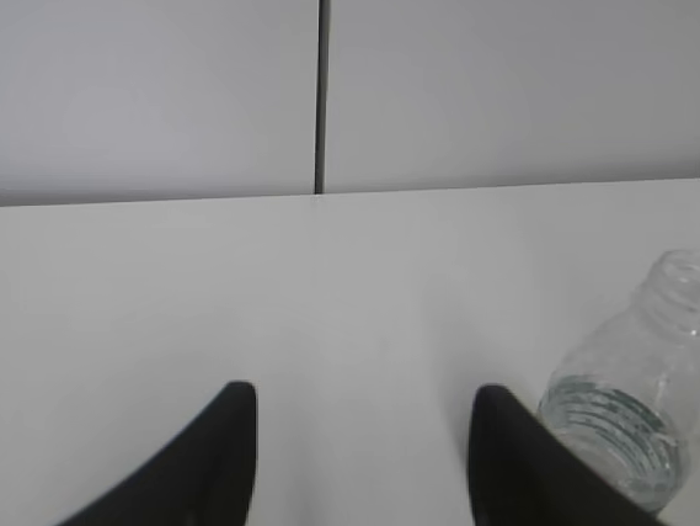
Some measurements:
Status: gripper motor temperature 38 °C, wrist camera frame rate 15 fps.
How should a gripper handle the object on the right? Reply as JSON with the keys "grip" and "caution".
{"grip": "close gently around the body", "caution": "avoid squeezing hard, as it may deform or slip"}
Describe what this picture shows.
A clear, uncapped bottle is on a plain white surface at the right, with two dark gripper fingers reaching in from the bottom edge.
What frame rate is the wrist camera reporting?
15 fps
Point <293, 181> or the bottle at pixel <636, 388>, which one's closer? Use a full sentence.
The nearer to the camera, of the bottle at pixel <636, 388> and point <293, 181>, is the bottle at pixel <636, 388>.
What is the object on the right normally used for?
Holding drinks or other liquids
